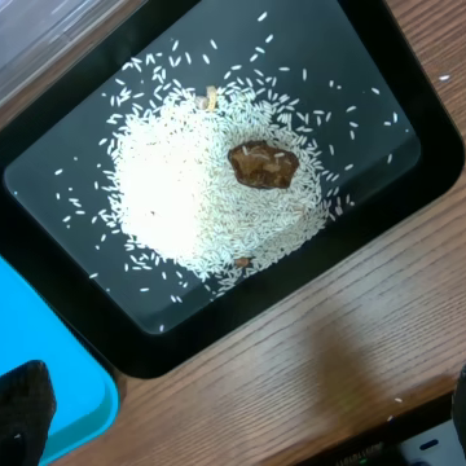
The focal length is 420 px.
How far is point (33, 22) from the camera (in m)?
0.24
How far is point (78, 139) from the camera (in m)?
0.28
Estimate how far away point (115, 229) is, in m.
0.30
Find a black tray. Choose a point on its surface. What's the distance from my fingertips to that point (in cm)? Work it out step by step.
Where the fingertips would meet: at (250, 385), depth ≈ 9.5 cm
Black tray: at (394, 188), depth ≈ 29.1 cm
Forward = object depth − fingertip depth = 29.1 − 9.5 = 19.6 cm
Right of the fingertips ≈ 9.9 cm
Down from the fingertips ≈ -6.5 cm
Straight-line distance = √(forward² + right² + down²) = √(19.6² + 9.9² + (-6.5)²) = 22.9 cm
